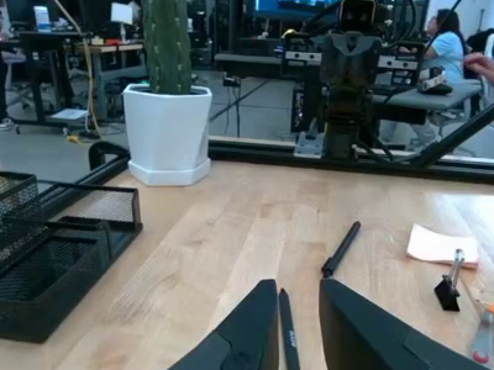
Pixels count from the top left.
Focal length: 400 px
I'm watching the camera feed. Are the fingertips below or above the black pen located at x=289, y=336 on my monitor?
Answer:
above
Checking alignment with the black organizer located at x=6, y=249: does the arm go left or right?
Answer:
left
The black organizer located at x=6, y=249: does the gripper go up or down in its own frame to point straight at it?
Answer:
down
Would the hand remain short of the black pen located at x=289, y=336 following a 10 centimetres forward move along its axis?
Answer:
yes
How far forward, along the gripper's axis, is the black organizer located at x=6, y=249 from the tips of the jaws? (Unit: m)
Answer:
0.225 metres
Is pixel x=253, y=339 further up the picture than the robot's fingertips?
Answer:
no
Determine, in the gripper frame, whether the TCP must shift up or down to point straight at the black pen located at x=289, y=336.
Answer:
down
